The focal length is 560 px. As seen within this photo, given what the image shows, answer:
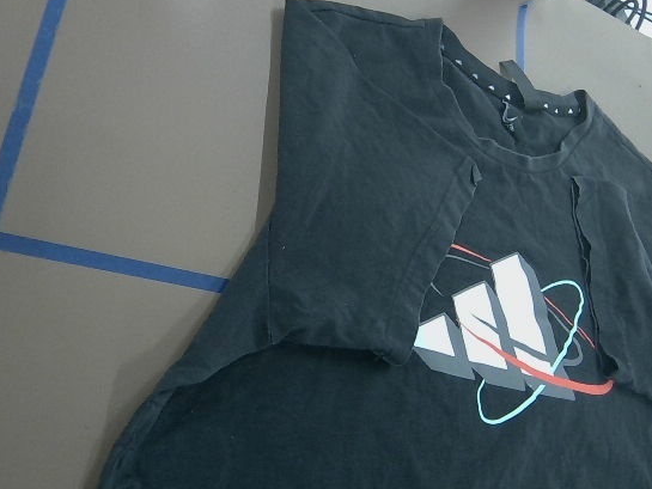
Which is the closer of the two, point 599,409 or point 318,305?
point 318,305

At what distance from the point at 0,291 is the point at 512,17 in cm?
51.6

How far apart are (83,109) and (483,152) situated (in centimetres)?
32.5

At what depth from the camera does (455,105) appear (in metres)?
0.486

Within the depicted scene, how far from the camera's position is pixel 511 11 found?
1.840ft

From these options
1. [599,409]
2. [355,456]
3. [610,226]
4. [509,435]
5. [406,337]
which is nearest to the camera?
[355,456]

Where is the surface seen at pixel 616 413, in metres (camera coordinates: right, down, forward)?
(0.250, 0.145, 0.489)

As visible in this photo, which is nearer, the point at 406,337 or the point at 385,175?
the point at 406,337

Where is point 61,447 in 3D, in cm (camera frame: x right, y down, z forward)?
(-14.0, 10.8, 29.1)

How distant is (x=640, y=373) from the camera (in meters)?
0.508

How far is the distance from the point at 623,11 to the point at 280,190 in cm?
63.5

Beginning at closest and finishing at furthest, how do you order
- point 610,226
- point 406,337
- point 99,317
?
point 99,317 < point 406,337 < point 610,226

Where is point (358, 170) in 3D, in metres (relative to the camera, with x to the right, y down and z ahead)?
(0.024, -0.056, 0.421)

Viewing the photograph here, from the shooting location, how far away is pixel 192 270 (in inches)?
13.76

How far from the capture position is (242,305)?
346 millimetres

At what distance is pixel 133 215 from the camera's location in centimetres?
33.7

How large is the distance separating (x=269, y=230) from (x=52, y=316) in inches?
5.63

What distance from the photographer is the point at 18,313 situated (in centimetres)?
29.5

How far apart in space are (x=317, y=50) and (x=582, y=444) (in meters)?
0.378

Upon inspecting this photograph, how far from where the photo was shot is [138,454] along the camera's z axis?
0.998 ft

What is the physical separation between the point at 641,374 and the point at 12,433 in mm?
498

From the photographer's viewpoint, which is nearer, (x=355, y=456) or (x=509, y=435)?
(x=355, y=456)

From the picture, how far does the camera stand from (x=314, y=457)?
13.85 inches
